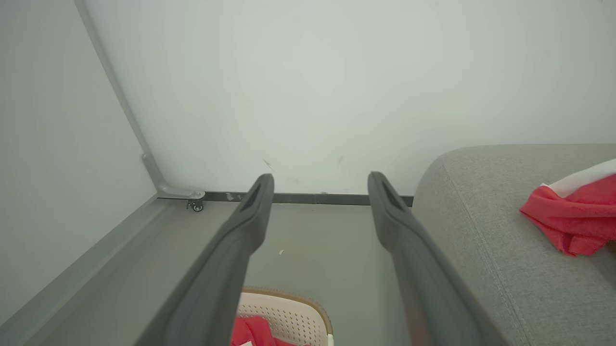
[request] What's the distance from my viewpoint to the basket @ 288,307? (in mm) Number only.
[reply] 446
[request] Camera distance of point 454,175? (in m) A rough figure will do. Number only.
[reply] 0.39
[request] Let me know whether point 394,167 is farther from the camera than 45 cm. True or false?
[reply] True
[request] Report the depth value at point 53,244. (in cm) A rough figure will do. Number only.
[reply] 63
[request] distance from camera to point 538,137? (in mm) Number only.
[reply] 601
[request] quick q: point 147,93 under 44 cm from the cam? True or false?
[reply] False
